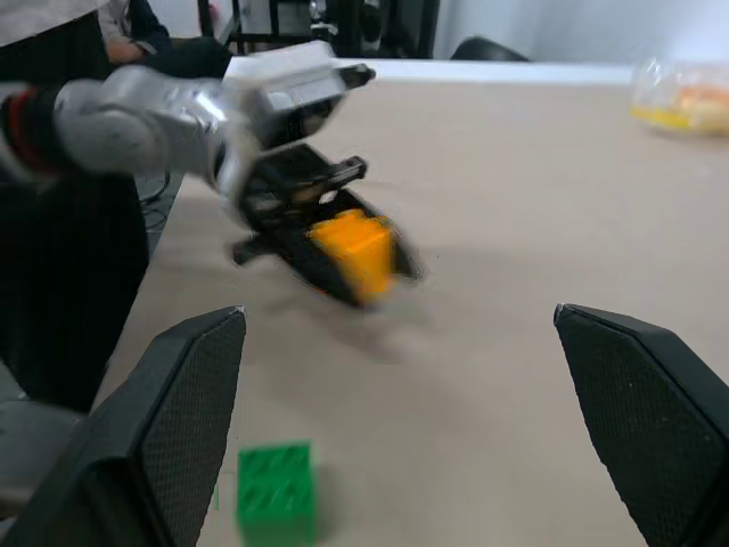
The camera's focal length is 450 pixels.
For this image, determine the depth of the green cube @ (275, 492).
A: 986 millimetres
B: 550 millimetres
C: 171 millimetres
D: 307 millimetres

C

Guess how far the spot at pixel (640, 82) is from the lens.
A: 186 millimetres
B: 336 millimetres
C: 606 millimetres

C

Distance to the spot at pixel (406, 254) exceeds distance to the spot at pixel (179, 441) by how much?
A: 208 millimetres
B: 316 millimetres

A

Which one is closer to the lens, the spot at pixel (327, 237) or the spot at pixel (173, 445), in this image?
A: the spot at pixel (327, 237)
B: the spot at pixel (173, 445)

B

